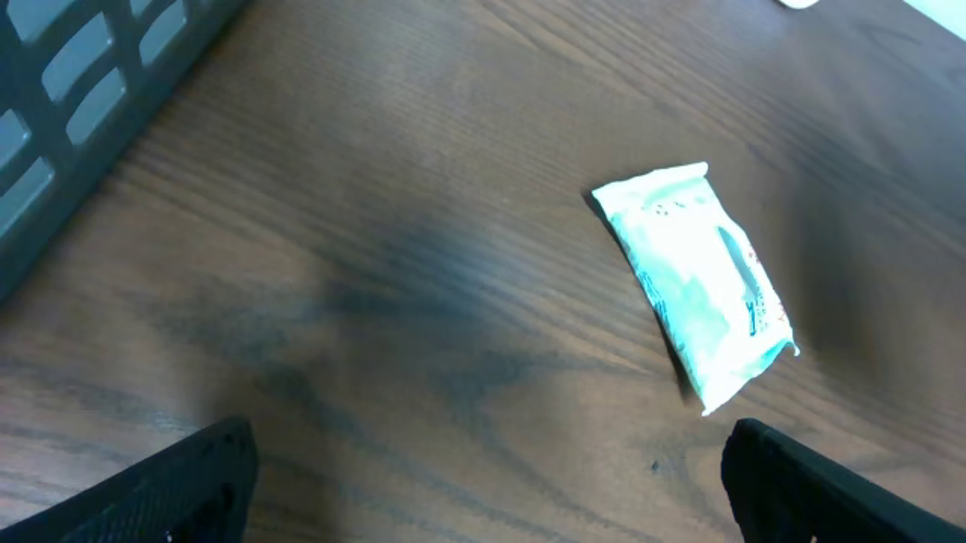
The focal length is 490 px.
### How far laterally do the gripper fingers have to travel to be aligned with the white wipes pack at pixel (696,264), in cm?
My estimate is 10.6cm right.

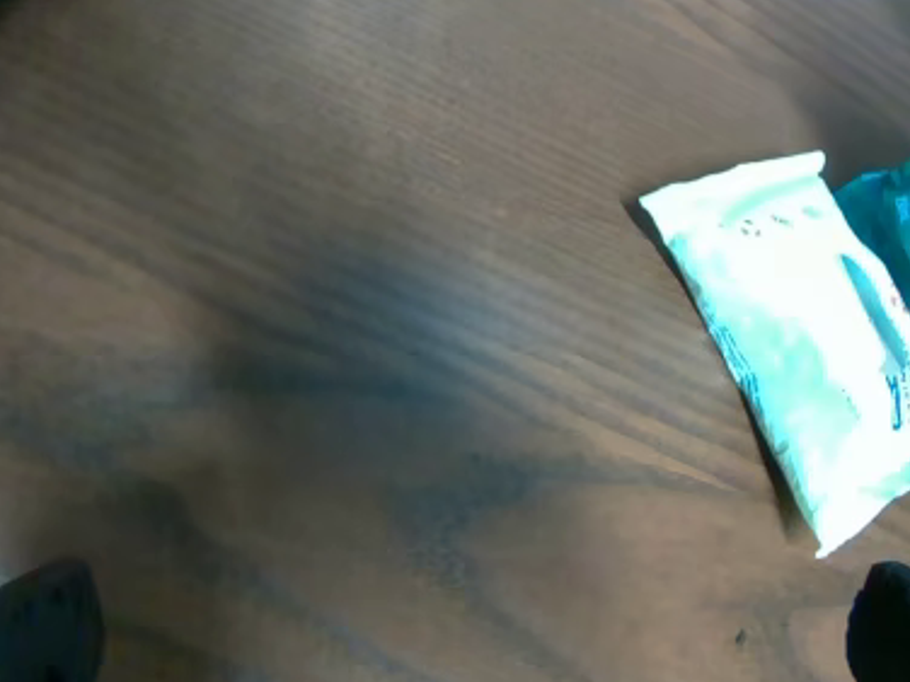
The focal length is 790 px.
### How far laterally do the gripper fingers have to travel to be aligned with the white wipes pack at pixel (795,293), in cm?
My estimate is 10.1cm right.

